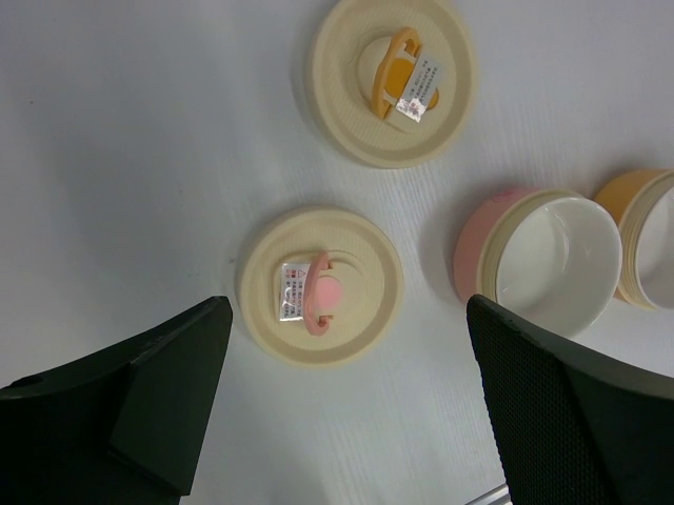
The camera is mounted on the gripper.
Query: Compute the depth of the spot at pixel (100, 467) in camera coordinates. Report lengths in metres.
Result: Estimated at 0.074 m.
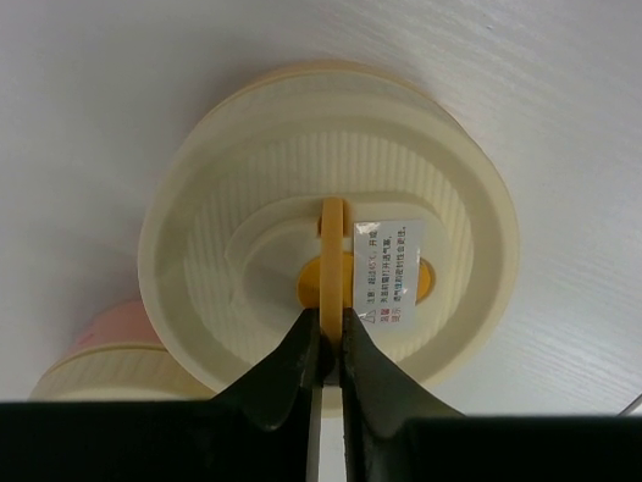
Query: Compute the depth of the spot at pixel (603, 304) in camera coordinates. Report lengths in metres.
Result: Estimated at 0.223 m.
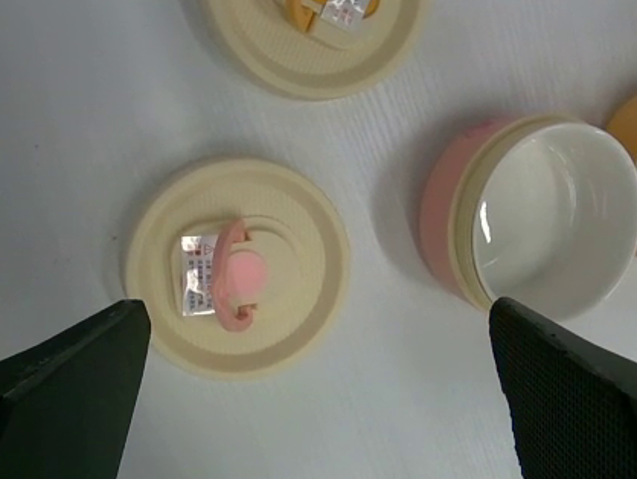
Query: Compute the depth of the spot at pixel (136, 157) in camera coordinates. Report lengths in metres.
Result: Estimated at 0.286 m.
